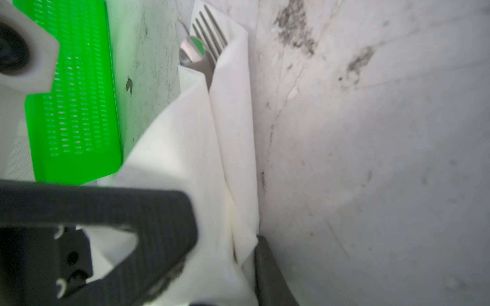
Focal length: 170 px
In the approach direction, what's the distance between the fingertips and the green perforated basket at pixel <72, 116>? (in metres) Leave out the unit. 0.181
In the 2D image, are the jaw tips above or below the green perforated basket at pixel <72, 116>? below
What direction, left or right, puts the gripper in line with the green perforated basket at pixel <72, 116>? left
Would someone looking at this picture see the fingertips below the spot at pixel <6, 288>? no
